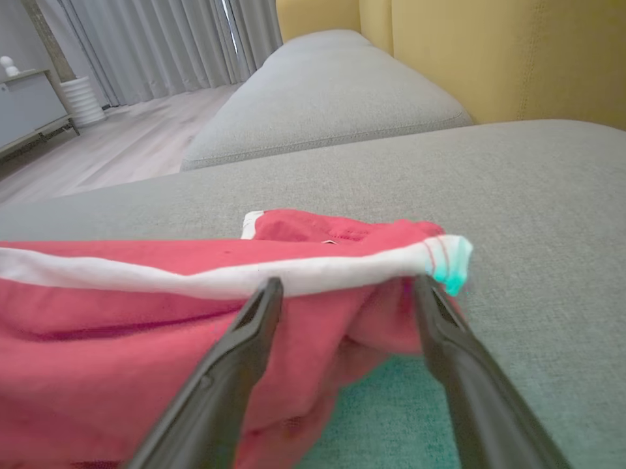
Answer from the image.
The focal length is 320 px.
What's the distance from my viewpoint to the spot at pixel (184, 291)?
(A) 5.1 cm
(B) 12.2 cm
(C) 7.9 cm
(B)
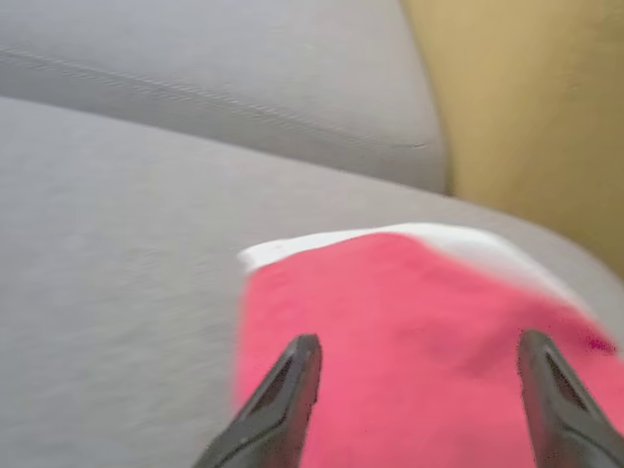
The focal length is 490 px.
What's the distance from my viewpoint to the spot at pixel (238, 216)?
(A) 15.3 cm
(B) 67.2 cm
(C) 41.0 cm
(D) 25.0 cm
(D)
